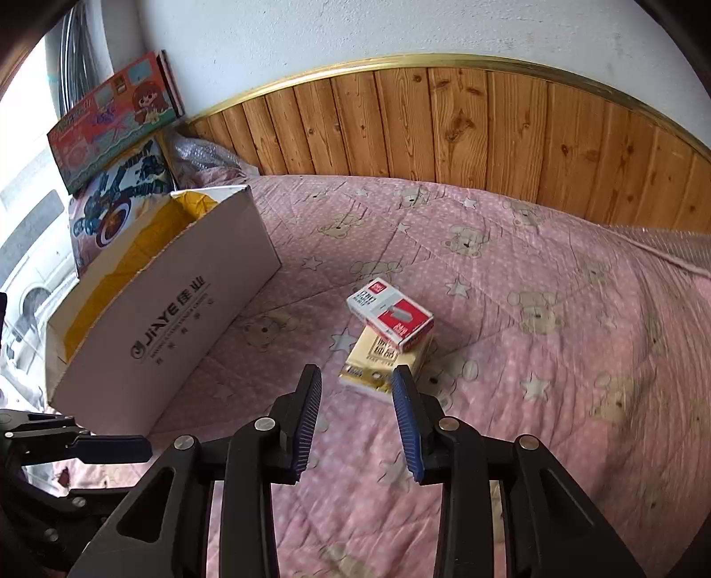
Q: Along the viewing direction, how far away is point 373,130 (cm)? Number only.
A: 42.1
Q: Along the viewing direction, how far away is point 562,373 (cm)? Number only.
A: 18.3
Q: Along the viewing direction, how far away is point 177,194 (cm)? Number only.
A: 34.2
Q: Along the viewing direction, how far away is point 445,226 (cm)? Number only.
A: 34.3
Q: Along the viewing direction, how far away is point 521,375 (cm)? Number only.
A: 19.4
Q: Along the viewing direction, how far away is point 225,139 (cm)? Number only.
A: 60.9
